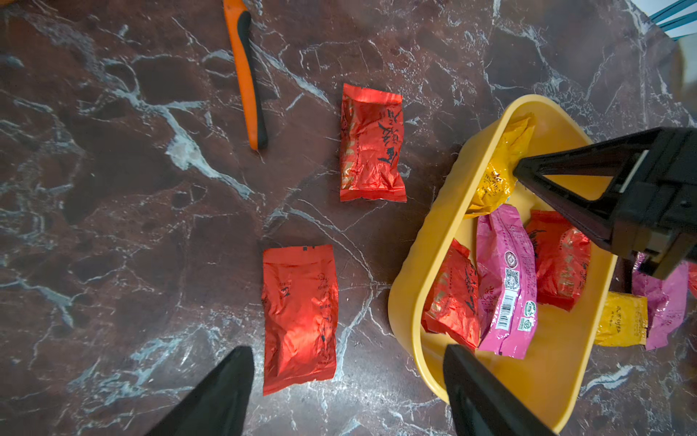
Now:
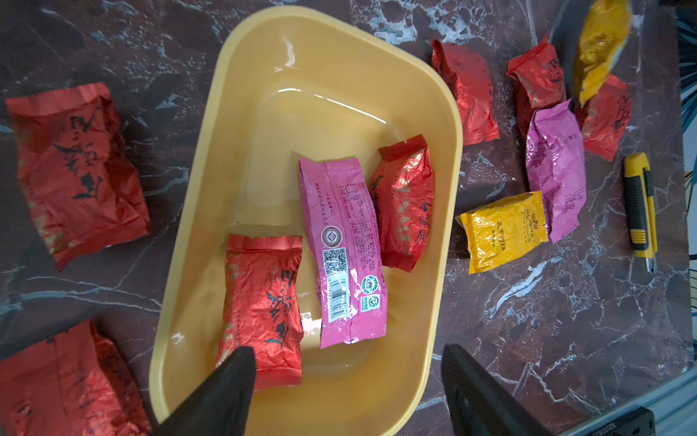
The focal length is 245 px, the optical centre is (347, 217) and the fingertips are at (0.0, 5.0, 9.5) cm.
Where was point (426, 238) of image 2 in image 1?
[580, 290]
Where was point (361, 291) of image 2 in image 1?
[522, 312]
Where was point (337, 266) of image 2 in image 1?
[511, 284]
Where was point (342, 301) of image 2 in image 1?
[506, 314]
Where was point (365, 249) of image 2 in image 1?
[531, 278]
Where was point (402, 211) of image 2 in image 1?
[568, 261]
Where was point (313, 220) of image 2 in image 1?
[498, 242]
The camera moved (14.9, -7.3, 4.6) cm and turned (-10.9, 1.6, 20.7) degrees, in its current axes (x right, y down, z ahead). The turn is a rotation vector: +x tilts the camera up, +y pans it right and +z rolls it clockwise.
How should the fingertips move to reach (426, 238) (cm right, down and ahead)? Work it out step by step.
Same point in image 1: (580, 290)
Lens distortion: small
Without the rotation = (580, 290) rotated by (10.9, -1.6, -20.7) degrees = (568, 159)
Shift in x = 568 - 426 = 142 px
Pixels from centre = 568 - 347 = 221 px
Depth = (focal length * move right - pixels from centre * move ahead) / shift = (245 * 14.9 - 221 * 4.6) / 142 = (3650.5 - 1016.6) / 142 = 2633.9 / 142 = 18.5 cm
Right of the camera = (x - centre x) * depth / focal length = (426 - 347) * 18.5 / 245 = 6.0 cm
Down from the camera = (y - centre y) * depth / focal length = (238 - 217) * 18.5 / 245 = 1.6 cm
From the fingertips = (right, down, depth) - fingertips = (6.0, 1.6, 18.5) - (0.0, 5.0, 9.5) = (6.0, -3.4, 9.0) cm
Between the fingers? no
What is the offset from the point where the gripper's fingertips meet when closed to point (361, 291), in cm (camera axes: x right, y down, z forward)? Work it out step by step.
Same point in image 1: (522, 312)
Lens distortion: small
Without the rotation = (522, 312) rotated by (10.9, -1.6, -20.7) degrees = (520, 199)
Shift in x = 520 - 361 = 159 px
Pixels from centre = 520 - 347 = 173 px
Depth = (focal length * move right - pixels from centre * move ahead) / shift = (245 * 14.9 - 173 * 4.6) / 159 = (3650.5 - 795.8) / 159 = 2854.7 / 159 = 18.0 cm
Right of the camera ~ 1.0 cm
Down from the camera ~ 5.1 cm
From the fingertips = (right, down, depth) - fingertips = (1.0, 5.1, 18.0) - (0.0, 5.0, 9.5) = (1.0, 0.1, 8.5) cm
Between the fingers? no
